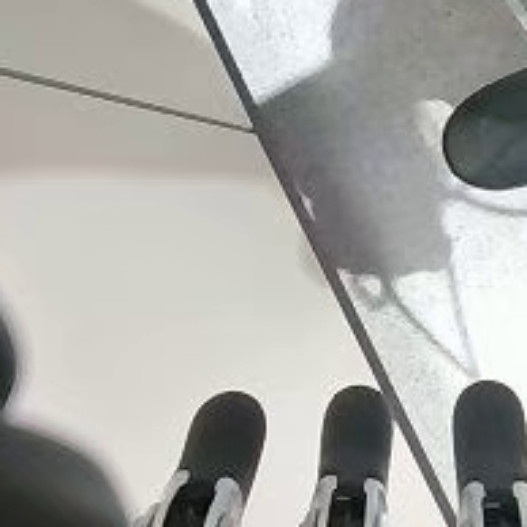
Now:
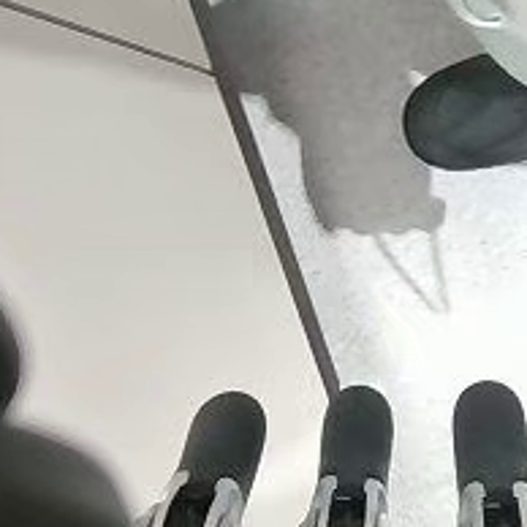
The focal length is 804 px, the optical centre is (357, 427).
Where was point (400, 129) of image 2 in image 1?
[439, 153]
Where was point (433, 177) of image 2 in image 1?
[469, 196]
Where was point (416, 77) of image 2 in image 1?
[448, 107]
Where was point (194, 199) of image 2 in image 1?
[250, 256]
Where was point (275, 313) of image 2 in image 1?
[340, 358]
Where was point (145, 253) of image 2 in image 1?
[212, 315]
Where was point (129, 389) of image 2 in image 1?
hidden
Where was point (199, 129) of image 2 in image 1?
[246, 186]
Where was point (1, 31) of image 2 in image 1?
[54, 117]
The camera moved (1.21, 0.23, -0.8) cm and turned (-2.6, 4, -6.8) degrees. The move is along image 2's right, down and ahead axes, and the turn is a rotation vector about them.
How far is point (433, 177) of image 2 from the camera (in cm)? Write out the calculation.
Match in image 1: (469, 196)
Lens distortion: small
With the camera's turn undone = (469, 196) rotated by (2.6, -4, 6.8) degrees = (442, 170)
Shift in x = 442 − 433 = 9 px, too small to triangulate
Depth by eye ≈ 51.6 cm
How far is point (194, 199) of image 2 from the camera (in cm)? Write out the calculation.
Match in image 1: (250, 256)
Lens distortion: small
With the camera's turn undone = (250, 256) rotated by (2.6, -4, 6.8) degrees = (215, 200)
Shift in x = 215 − 194 = 21 px
Pixels from centre = 215 − 357 = -142 px
Depth = (focal length × move right − pixels from centre × move ahead) / shift = (804 × 1.21 − (-142) × (-0.8)) / 21 = (972.84 − 113.6) / 21 = 859.24 / 21 = 40.9 cm
